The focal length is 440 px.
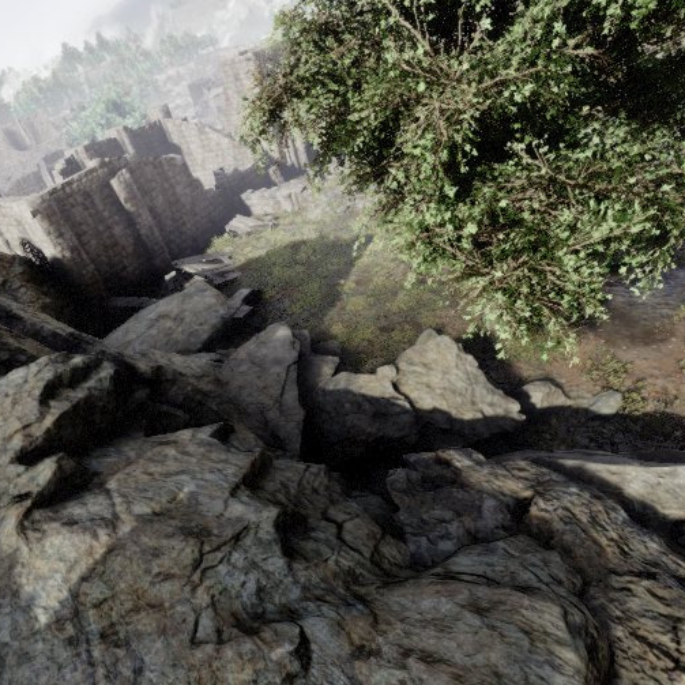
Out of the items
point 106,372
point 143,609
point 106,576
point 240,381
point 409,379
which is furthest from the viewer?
point 240,381

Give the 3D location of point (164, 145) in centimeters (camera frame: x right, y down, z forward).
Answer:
(-1588, -1746, 3823)

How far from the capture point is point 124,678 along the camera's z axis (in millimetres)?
3566

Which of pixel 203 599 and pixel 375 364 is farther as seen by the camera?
pixel 375 364

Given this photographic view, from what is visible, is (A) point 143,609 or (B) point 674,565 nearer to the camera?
(A) point 143,609

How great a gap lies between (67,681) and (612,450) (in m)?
10.9

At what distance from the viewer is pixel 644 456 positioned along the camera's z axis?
8.50m

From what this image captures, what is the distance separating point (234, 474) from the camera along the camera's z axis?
5.94 metres

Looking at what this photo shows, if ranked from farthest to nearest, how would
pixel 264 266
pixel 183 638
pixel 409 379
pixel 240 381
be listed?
pixel 264 266
pixel 240 381
pixel 409 379
pixel 183 638

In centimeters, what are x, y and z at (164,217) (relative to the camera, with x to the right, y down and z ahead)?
(-1161, -811, 2779)

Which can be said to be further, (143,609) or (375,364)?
(375,364)

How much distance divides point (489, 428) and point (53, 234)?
22.5 m

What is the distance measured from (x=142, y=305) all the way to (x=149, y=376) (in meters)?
13.6

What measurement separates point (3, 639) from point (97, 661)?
1.21 meters

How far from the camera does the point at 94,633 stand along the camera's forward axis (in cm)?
394

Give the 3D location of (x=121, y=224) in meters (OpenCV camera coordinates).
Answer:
(-13.04, -6.98, 25.08)

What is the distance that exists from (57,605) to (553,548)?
5616mm

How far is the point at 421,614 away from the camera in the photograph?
13.2 ft

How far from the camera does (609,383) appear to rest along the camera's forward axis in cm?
1197

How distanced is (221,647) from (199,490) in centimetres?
216

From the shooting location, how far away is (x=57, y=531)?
4905mm

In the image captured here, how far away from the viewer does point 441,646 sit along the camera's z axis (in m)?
3.66

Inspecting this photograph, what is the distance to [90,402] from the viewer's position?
7682mm
